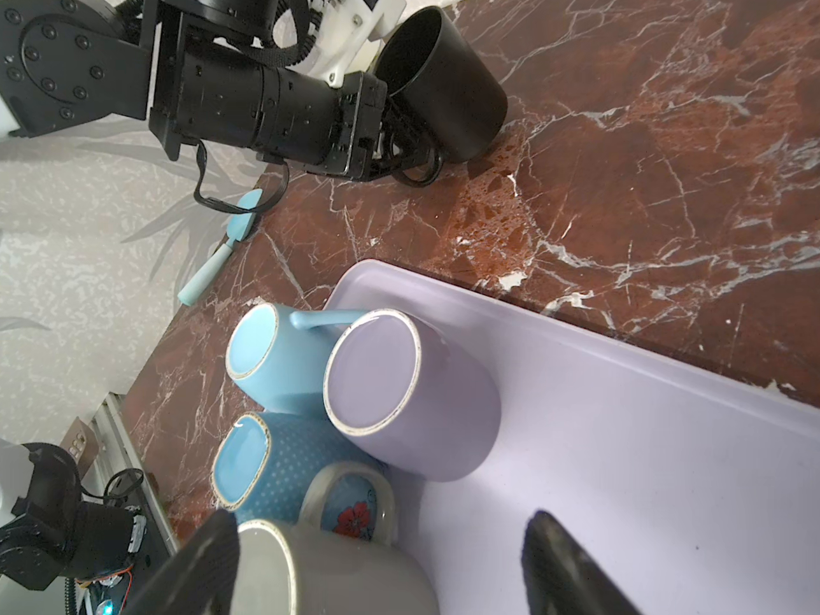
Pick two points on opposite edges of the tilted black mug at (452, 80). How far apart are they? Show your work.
True size ≈ 7.2 cm
Edges: (408, 114), (480, 59)
Size in the image = √((480 − 408)² + (114 − 59)²) = 91 px
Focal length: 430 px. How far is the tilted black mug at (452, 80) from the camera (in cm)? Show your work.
Distance = focal length × true size ÷ size in the image = 430 × 7.2 ÷ 91 = 34.0 cm
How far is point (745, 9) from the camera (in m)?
0.311
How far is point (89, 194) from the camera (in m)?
0.659
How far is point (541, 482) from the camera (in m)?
0.248
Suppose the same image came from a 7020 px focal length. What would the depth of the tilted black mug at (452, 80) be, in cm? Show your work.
Distance = focal length × true size ÷ size in the image = 7020 × 7.2 ÷ 91 = 555.4 cm
